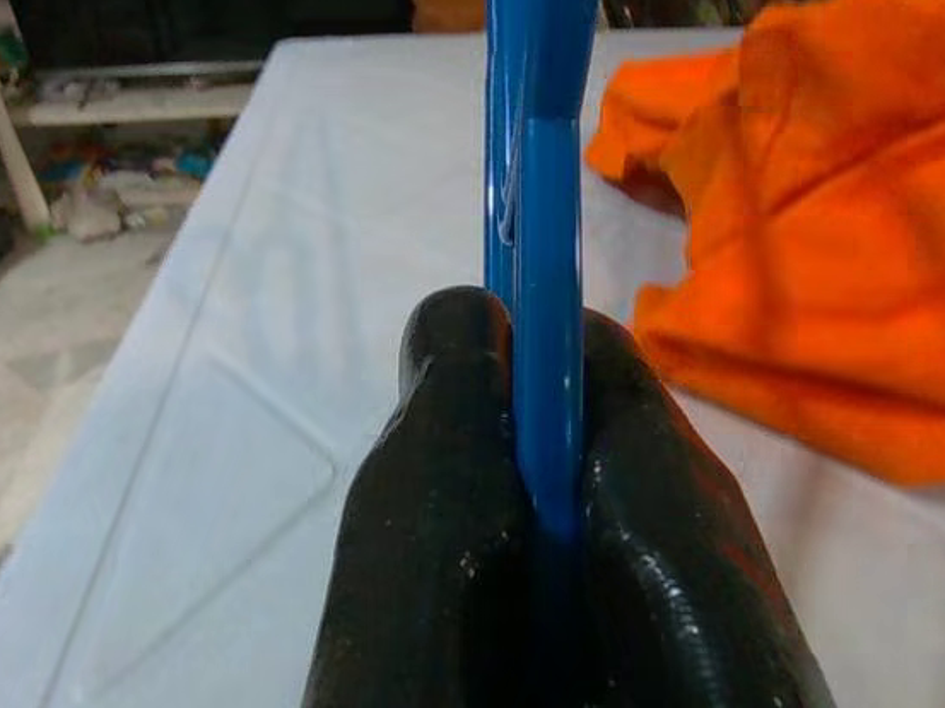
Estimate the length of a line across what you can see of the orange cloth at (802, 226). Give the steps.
True span ≈ 14.9 cm
Edge pixels: (802, 5), (802, 440)
Span in pixels = 440 - 5 = 435 px
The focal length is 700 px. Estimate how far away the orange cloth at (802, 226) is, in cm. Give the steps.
Depth = focal length · true span / span in pixels = 700 · 14.9 / 435 = 24.0 cm
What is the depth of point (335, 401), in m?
0.255
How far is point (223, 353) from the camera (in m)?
0.282
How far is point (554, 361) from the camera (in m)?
0.064
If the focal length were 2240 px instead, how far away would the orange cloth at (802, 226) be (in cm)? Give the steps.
Depth = focal length · true span / span in pixels = 2240 · 14.9 / 435 = 76.7 cm
